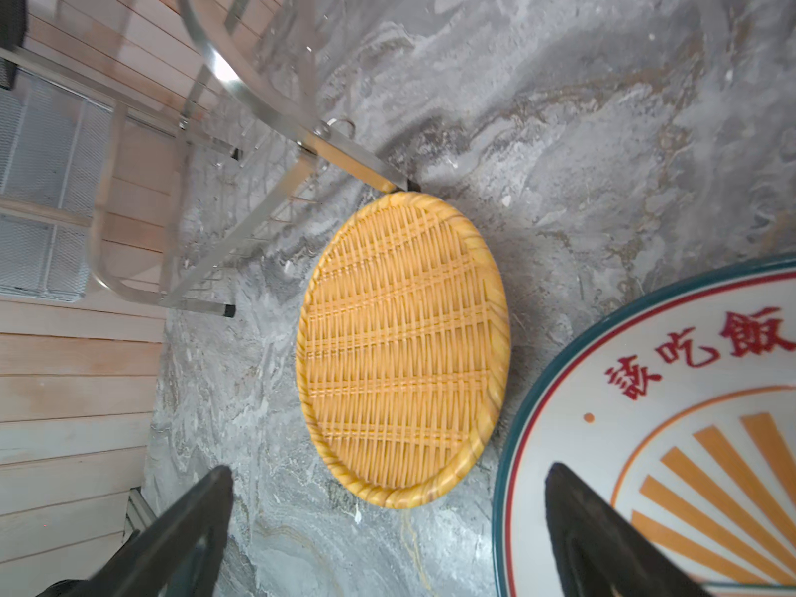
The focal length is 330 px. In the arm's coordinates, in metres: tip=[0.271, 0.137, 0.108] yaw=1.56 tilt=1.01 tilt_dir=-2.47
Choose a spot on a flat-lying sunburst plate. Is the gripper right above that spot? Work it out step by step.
Flat-lying sunburst plate: at (710, 407)
Spot straight below the gripper: (505, 447)
Error right in the image ≈ 0.069 m
Error up in the image ≈ 0.018 m
Image right, in the arm's axes = (cos(yaw), sin(yaw)) = (cos(1.56), sin(1.56)) = (0.011, 1.000)
Image up, in the arm's axes = (-sin(yaw), cos(yaw)) = (-1.000, 0.011)
Move = error right × image right + error up × image up = 0.069 × (0.011, 1.000) + 0.018 × (-1.000, 0.011) = (-0.017, 0.069) m
New position = tip + move = (0.271, 0.137) + (-0.017, 0.069) = (0.254, 0.206) m
Length of the move = √((-0.017)² + 0.069²) = 0.071 m
Lined up (within 0.02 m)? 0.071 ≥ 0.02, so no
